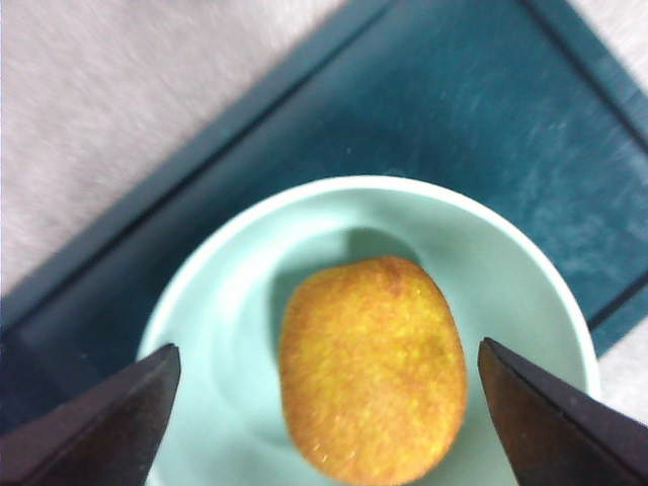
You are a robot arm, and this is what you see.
(1) What's the distance from my viewpoint to the golden oval fruit located at (373, 369) (centimetres)?
Solution: The golden oval fruit located at (373, 369) sits about 13.0 cm away.
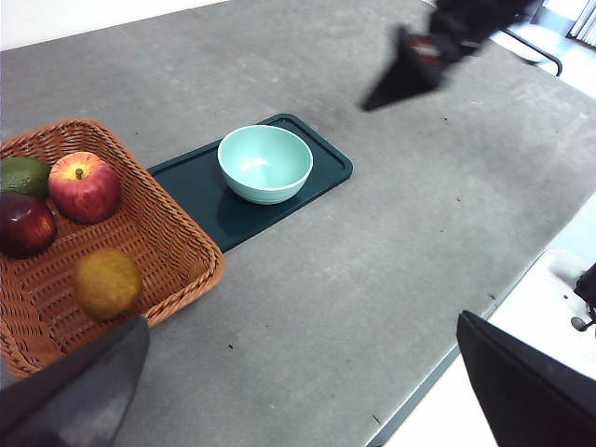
(2) What's the distance from my viewpoint to the dark purple-red fruit located at (25, 224) (centimetres)?
Solution: The dark purple-red fruit located at (25, 224) sits about 41.6 cm away.
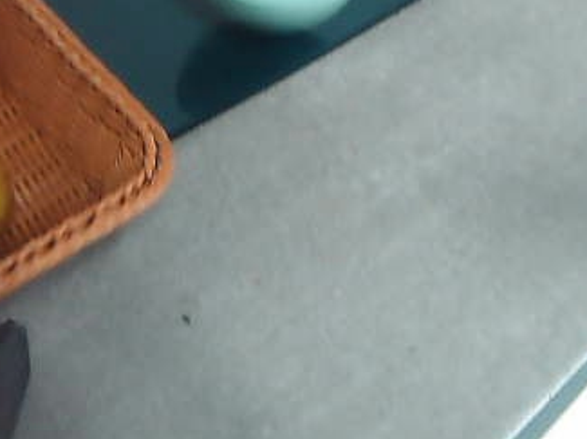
(3) What's the distance from my viewpoint to the wicker basket located at (85, 78) (centimetres)?
Solution: The wicker basket located at (85, 78) sits about 43.3 cm away.
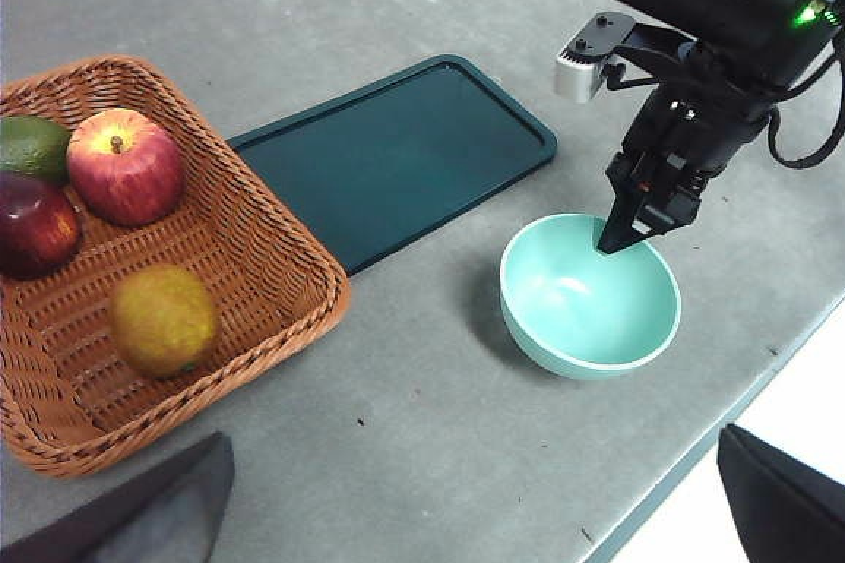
(4) What's the distance from my viewpoint to the basket located at (278, 278) (centimetres)?
Solution: The basket located at (278, 278) sits about 44.7 cm away.
